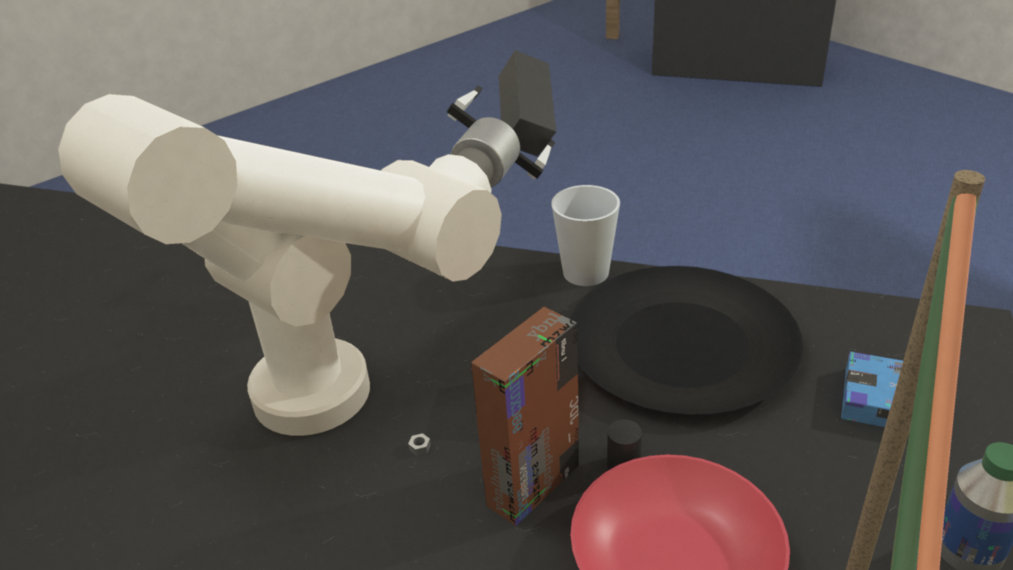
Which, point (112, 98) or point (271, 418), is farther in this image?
point (271, 418)

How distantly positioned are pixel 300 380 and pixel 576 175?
228.3 centimetres

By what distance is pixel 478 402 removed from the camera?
2.520ft

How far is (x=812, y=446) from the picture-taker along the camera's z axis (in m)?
0.890

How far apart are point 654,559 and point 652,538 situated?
22mm

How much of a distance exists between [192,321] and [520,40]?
10.748 feet

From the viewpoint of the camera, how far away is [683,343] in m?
1.019

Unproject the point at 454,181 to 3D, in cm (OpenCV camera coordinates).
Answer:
(-5.2, -10.4, 89.4)

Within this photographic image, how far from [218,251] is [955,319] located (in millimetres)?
593

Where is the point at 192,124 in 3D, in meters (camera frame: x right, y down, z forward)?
(-0.247, -0.126, 0.705)

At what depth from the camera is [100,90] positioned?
3.293 m

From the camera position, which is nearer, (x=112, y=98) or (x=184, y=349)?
(x=112, y=98)

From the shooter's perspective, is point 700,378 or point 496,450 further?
point 700,378

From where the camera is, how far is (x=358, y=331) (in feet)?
3.535

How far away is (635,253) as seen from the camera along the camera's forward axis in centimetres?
271.3

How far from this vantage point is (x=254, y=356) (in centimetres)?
105.0

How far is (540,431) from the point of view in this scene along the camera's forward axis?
80.0cm
